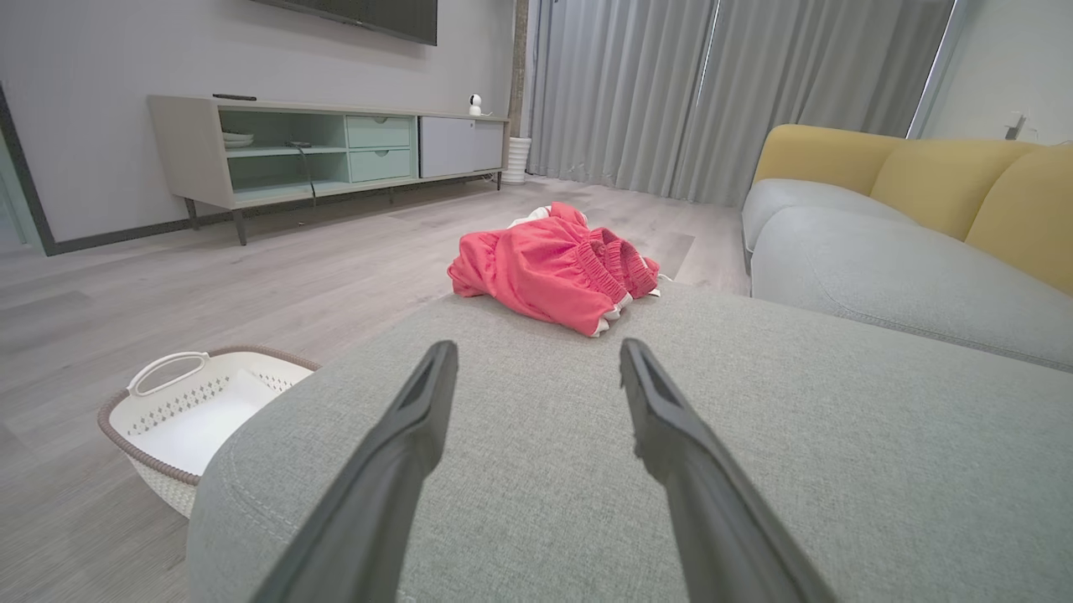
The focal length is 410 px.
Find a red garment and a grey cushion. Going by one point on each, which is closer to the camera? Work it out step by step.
Red garment: at (557, 269), depth ≈ 40.2 cm
Grey cushion: at (892, 430), depth ≈ 26.7 cm
Depths: 26.7 < 40.2
Answer: grey cushion
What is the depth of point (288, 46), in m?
1.80
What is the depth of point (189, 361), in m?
0.67
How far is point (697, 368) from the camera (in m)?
0.32
